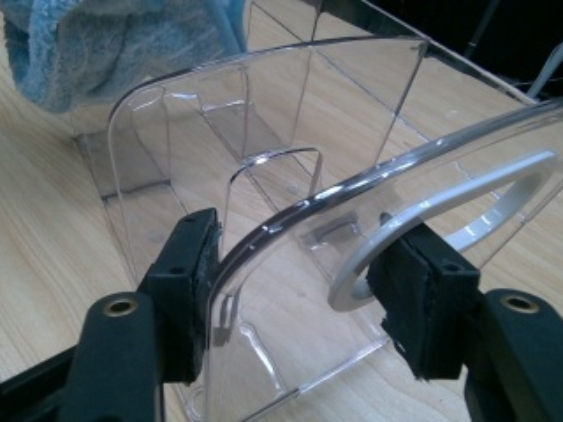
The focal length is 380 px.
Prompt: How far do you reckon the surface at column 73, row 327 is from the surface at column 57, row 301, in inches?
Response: 0.7 in

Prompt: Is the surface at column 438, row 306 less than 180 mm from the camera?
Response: yes

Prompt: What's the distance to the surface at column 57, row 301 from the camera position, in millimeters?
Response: 190 mm

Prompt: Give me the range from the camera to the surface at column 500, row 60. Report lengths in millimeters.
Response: 1921 mm

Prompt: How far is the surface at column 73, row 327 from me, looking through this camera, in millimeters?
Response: 183 mm

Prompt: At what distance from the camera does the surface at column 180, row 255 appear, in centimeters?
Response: 7.6 cm

